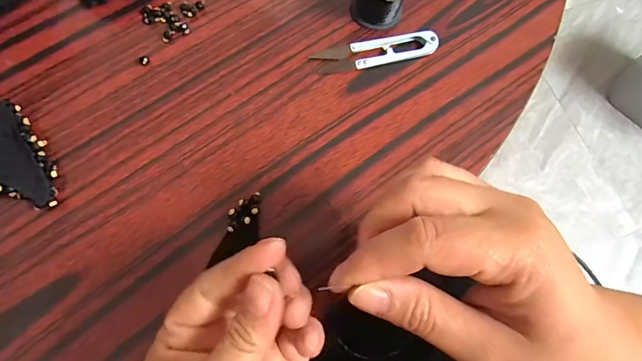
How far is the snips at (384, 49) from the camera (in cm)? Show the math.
Endpoints: (311, 59), (439, 38)
True span ~ 10.3 cm
Apparent span = sqrt((439 - 311)**2 + (59 - 38)**2) = 130 px
Focal length ~ 430 px
Depth = focal length * true span / apparent span = 430 * 10.3 / 130 = 34.1 cm
